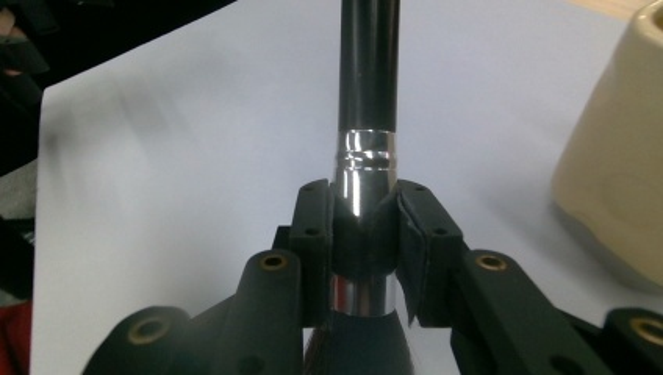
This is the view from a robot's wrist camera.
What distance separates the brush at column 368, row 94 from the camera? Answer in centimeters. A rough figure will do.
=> About 8 cm.
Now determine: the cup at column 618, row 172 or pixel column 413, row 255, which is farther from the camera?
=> The cup at column 618, row 172.
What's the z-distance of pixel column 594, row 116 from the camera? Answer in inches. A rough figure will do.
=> About 6 in.
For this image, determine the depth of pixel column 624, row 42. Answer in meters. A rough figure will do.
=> About 0.12 m.
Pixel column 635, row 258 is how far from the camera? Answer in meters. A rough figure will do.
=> About 0.16 m.
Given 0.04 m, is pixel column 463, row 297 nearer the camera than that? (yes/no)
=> No.
